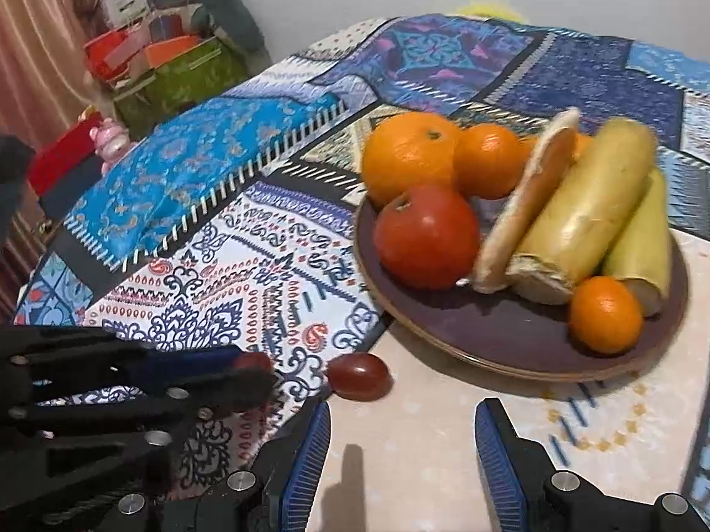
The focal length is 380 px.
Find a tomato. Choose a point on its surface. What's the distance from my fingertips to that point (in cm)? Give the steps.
Where the fingertips would meet: at (402, 421), depth: about 12.9 cm
Tomato: at (428, 235), depth: about 15.5 cm
Forward = object depth - fingertip depth = 15.5 - 12.9 = 2.6 cm
Right of the fingertips: about 1.1 cm
Down from the fingertips: about -7.0 cm
Straight-line distance = sqrt(forward^2 + right^2 + down^2) = sqrt(2.6^2 + 1.1^2 + (-7.0)^2) = 7.5 cm
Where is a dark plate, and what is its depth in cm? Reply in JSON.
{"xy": [510, 334], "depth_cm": 16.9}
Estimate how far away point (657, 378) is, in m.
0.15
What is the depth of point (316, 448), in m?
0.10
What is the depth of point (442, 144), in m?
0.18
